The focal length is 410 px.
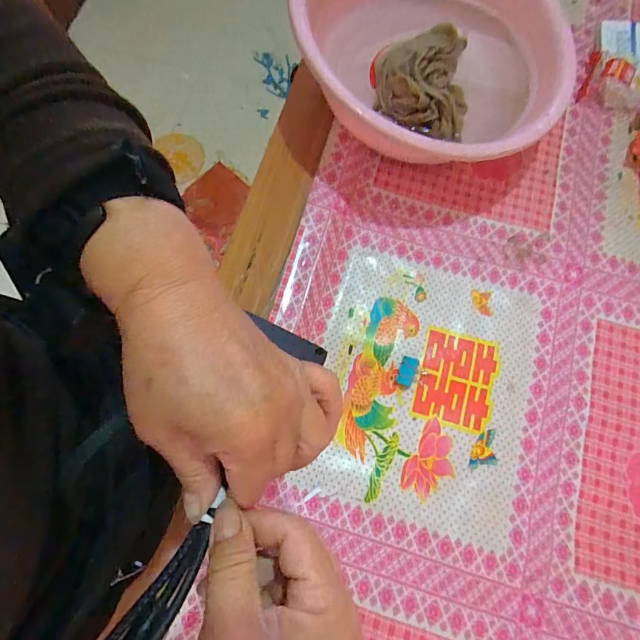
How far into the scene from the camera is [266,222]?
49.0cm

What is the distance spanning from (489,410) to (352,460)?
0.16 meters

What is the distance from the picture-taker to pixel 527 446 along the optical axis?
444 millimetres

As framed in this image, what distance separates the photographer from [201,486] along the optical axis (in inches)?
7.58

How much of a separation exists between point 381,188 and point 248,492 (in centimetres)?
44.0

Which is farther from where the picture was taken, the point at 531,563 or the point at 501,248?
the point at 501,248

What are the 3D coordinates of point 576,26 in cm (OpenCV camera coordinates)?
(37.4, -42.8, 59.3)

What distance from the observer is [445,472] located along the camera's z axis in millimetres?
437

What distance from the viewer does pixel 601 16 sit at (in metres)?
0.60

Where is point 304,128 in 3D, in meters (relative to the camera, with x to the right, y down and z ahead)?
(-0.019, -0.237, 0.505)

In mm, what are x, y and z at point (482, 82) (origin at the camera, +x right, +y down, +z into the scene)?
(245, -357, 612)

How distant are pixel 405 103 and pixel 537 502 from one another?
1.538 ft

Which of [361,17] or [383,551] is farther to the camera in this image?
[361,17]

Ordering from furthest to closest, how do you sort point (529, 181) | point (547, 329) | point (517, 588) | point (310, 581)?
point (529, 181) > point (547, 329) > point (517, 588) > point (310, 581)

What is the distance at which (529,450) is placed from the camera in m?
0.44

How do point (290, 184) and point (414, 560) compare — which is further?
point (290, 184)

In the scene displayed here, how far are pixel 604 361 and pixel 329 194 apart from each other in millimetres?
378

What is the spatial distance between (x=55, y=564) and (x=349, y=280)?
1.224 ft

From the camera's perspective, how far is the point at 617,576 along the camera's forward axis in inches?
16.07

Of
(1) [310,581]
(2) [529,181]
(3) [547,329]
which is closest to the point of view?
(1) [310,581]

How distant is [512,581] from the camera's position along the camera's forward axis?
16.04 inches

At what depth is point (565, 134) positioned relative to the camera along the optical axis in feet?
1.82

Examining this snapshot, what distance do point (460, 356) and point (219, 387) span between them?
36.7 cm
